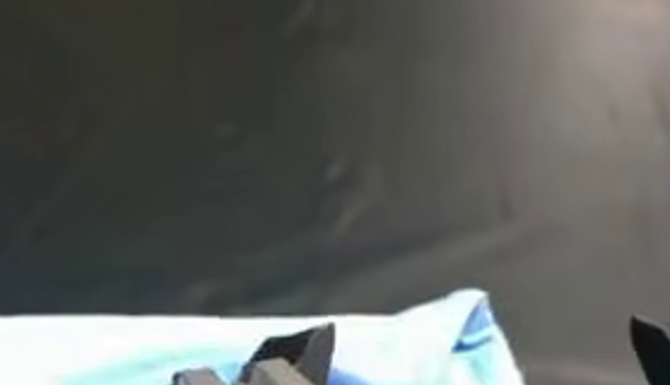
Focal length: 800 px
Depth to pixel (97, 222), please. A rough figure will do. Don't use digits.

thirteen inches

How far would I have to move to get from pixel (338, 32) to pixel (389, 95) in a straight line? A rough figure will do. Don't use digits.

three inches

How far does pixel (232, 241) lie from the point of view of this shot? A rough figure will do. Don't use digits.

thirteen inches

Estimate the distance from the camera to pixel (338, 32). A rough figure will do. Don't use digits.

eighteen inches

For pixel (524, 131) and pixel (343, 30), whose distance to the camera is larger?

pixel (343, 30)

How far does pixel (389, 95) lie from the point of view of this shot? A rough figure will do. Don't use digits.

sixteen inches

What's the as-the-crow-flies distance from pixel (232, 241) to pixel (97, 222)? A rough figure will do. Don't use digits.

two inches

how far pixel (524, 131) from pixel (488, 111)
A rough figure will do. Don't use digits.

one inch

